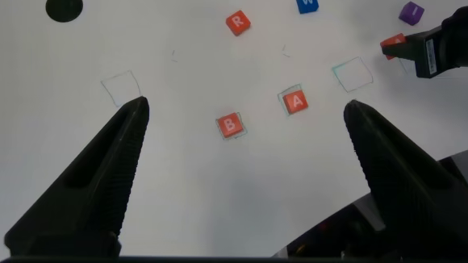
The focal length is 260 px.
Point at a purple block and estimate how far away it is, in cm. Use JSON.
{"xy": [411, 15], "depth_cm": 45.3}
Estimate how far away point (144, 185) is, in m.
0.39
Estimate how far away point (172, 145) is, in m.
0.40
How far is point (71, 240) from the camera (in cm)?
6.3
